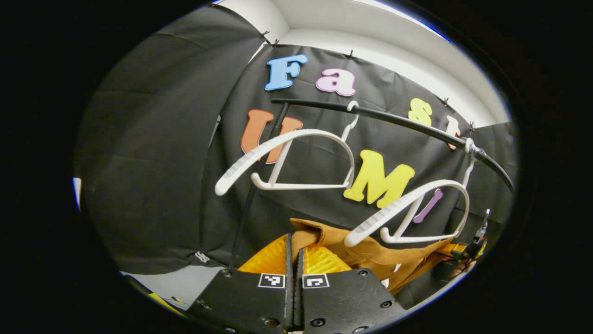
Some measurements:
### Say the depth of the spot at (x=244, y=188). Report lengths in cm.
73.0

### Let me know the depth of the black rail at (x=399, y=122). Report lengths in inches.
7.2

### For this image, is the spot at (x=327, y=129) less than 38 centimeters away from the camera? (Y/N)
N

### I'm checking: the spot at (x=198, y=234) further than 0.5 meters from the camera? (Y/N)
Y

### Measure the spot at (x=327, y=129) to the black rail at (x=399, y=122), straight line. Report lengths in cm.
51.6

